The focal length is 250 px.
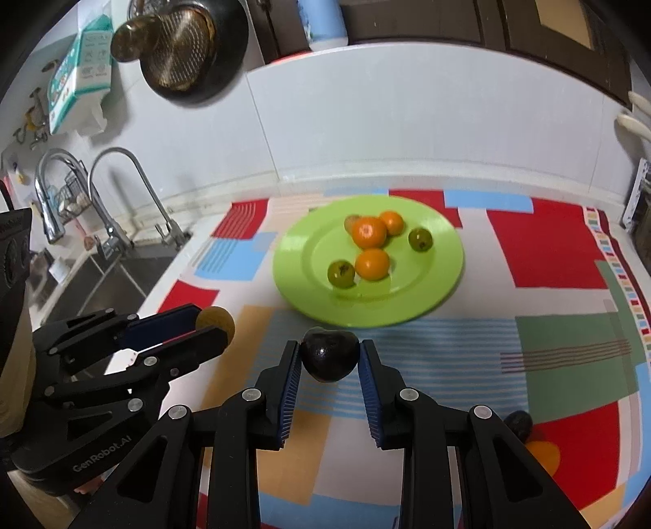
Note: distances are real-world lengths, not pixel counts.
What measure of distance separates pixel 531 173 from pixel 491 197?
0.10 meters

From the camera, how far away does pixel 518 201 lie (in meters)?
0.29

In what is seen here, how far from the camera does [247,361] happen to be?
22.6cm

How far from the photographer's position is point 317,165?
37.8cm

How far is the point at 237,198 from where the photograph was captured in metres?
0.44

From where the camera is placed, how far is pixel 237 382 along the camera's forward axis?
0.21m

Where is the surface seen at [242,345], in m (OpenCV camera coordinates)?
(-0.089, 0.067, 0.239)

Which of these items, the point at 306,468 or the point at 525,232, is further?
the point at 525,232

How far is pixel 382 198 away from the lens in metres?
0.34

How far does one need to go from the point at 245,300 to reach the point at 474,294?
0.25m

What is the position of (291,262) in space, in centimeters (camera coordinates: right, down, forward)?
(-4.5, -2.0, 29.0)

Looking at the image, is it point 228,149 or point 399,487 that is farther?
point 228,149

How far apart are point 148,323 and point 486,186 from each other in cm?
43.4

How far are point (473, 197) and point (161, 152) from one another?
1.961 feet

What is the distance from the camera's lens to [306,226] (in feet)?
1.09

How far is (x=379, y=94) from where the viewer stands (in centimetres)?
26.9

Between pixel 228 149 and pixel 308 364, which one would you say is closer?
pixel 308 364
